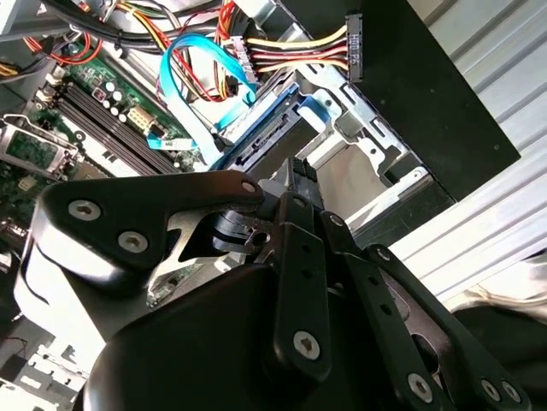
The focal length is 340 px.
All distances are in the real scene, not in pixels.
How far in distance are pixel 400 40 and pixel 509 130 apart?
0.261m

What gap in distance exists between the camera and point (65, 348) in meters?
0.364

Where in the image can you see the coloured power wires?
(291, 46)

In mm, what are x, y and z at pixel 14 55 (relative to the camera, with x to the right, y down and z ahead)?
(-235, -136, 306)

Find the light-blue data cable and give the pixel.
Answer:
(175, 102)

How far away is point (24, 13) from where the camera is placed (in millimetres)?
222

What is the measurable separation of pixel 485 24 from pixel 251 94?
214 millimetres

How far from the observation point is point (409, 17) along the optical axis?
0.133 metres

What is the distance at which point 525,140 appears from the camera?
0.330m

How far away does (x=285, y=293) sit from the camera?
7.5 centimetres

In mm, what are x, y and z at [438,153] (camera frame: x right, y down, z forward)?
(80, -24, 161)

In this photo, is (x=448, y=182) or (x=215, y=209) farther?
(x=448, y=182)

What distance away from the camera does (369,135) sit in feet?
0.579

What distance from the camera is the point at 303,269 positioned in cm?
8.6

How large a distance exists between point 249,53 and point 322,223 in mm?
81

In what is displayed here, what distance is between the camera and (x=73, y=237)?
0.219ft

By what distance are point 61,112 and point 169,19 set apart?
0.145m

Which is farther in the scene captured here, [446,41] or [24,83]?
[24,83]

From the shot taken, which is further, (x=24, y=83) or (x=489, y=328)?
(x=489, y=328)
